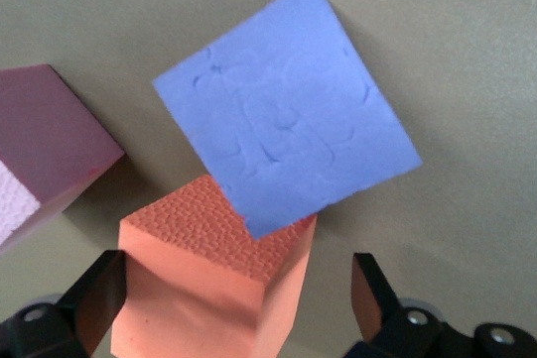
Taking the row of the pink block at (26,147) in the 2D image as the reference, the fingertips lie below it.
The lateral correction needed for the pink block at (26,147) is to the left.
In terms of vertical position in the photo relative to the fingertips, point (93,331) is further down.
